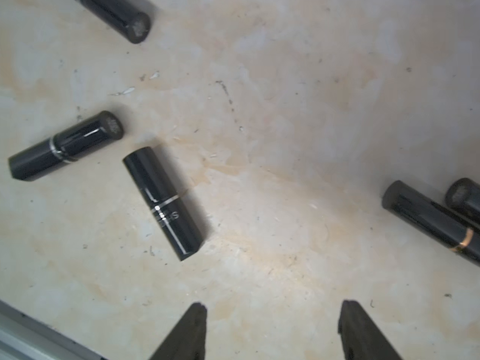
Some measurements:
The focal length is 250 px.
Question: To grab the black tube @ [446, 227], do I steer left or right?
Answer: Right.

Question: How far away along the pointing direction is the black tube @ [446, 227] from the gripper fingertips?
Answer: 2.3 in.

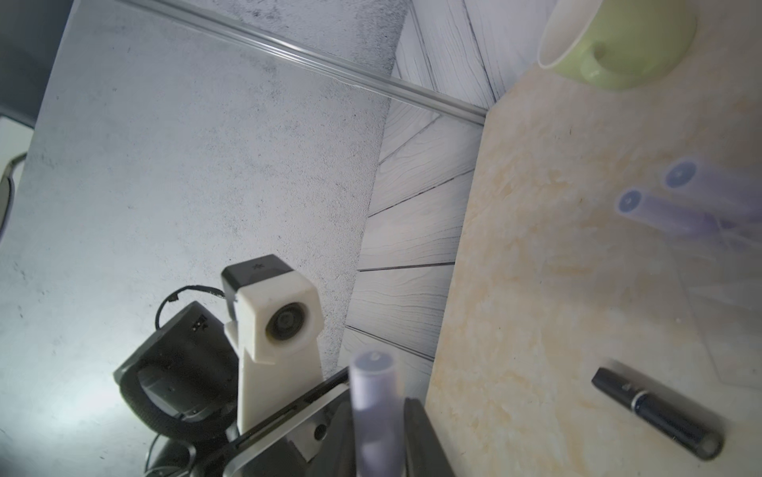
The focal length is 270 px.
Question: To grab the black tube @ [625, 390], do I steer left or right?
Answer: Right.

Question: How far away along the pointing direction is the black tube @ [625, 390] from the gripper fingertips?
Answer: 3.2 in.

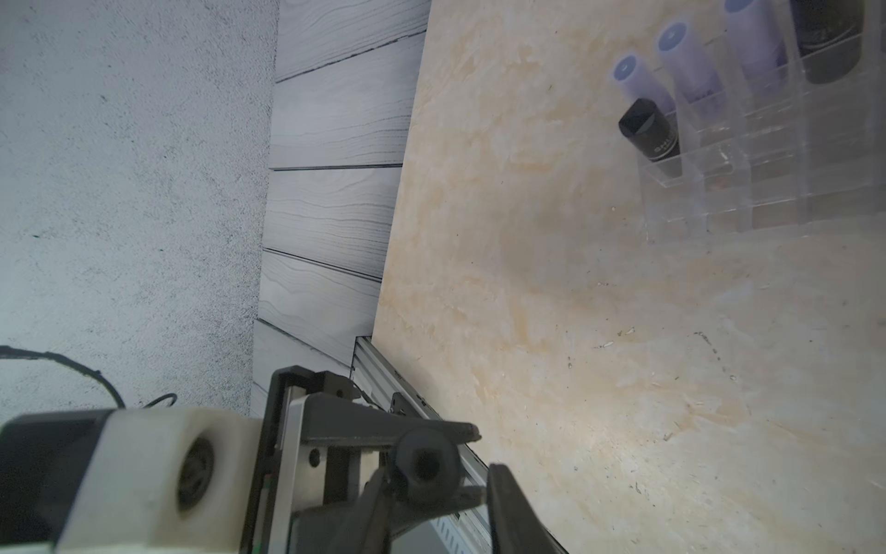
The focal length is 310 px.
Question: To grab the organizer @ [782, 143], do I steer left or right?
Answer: Right.

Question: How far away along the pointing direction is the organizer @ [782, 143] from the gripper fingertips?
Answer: 6.0 in.

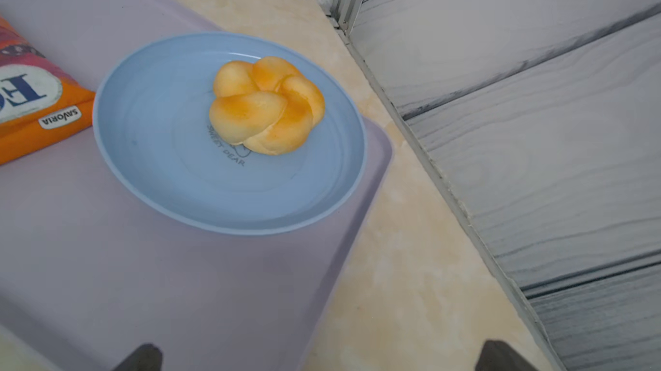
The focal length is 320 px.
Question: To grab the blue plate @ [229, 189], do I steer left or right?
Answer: Left.

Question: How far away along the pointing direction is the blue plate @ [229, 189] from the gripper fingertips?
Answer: 4.8 in.

